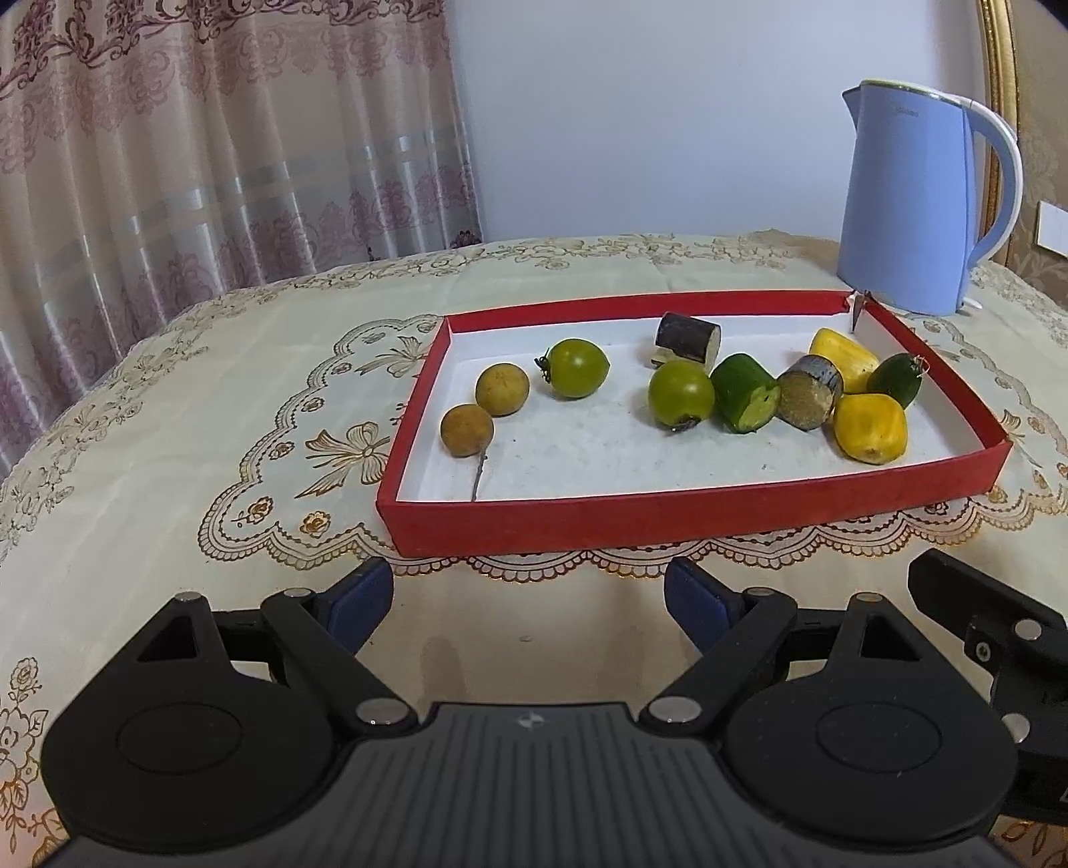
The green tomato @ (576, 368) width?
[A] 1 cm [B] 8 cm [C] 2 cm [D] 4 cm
[D] 4 cm
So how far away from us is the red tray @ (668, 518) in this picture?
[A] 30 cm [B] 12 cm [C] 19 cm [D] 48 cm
[C] 19 cm
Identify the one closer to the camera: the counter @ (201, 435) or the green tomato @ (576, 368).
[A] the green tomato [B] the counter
[A] the green tomato
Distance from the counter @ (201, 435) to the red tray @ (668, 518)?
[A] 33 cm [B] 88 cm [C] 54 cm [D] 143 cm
[A] 33 cm
